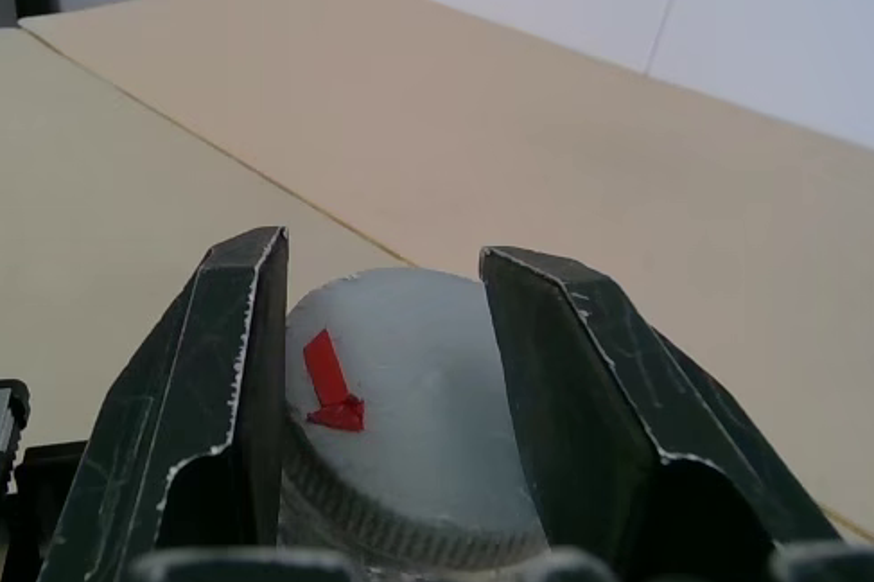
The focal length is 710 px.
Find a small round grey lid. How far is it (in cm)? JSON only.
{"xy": [424, 487], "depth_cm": 8.2}
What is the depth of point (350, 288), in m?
0.100
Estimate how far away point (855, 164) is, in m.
0.517
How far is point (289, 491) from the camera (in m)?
0.089
